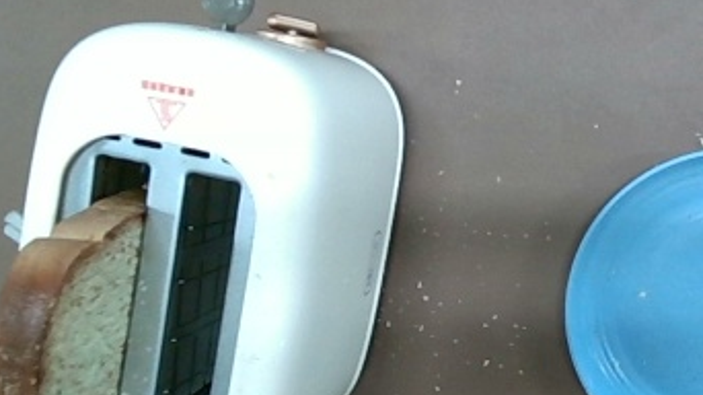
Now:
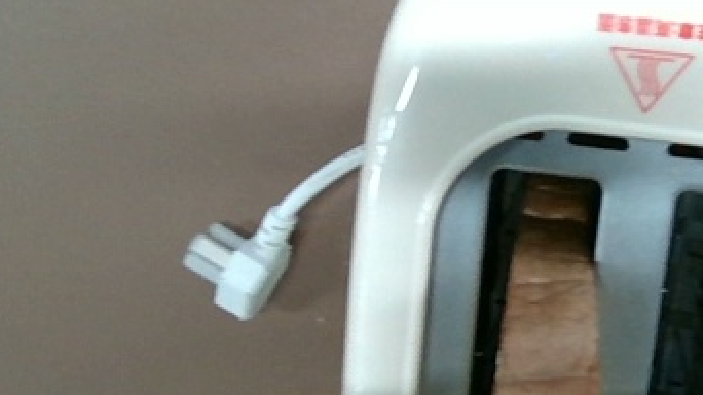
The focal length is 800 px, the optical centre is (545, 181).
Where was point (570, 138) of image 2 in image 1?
[133, 141]
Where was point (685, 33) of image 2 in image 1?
[181, 92]
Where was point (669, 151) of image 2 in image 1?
[181, 151]
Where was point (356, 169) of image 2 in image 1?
hidden
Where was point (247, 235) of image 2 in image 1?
hidden
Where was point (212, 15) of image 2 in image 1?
[45, 69]
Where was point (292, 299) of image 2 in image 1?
hidden
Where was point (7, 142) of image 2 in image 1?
out of view
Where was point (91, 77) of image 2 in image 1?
out of view
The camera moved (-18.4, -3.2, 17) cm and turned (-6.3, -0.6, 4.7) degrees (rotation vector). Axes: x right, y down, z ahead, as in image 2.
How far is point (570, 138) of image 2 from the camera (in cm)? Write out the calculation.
In image 1: (133, 141)
Lens distortion: small
With the camera's turn undone = (133, 141) rotated by (6.3, 0.6, -4.7) degrees = (134, 86)
Shift in x = 134 - 570 = -436 px
Pixels from centre = 134 - 545 = -411 px
Depth = (focal length · move right - pixels from centre · move ahead) / shift = (800 · (-18.4) - (-411) · 17) / (-436) = (-14720 - (-6987)) / (-436) = -7733 / (-436) = 17.7 cm
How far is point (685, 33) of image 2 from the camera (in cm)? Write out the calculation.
In image 1: (181, 92)
Lens distortion: small
With the camera's turn undone = (181, 92) rotated by (6.3, 0.6, -4.7) degrees = (175, 33)
Shift in x = 175 - 685 = -510 px
Pixels from centre = 175 - 545 = -370 px
Depth = (focal length · move right - pixels from centre · move ahead) / shift = (800 · (-18.4) - (-370) · 17) / (-510) = (-14720 - (-6290)) / (-510) = -8430 / (-510) = 16.5 cm
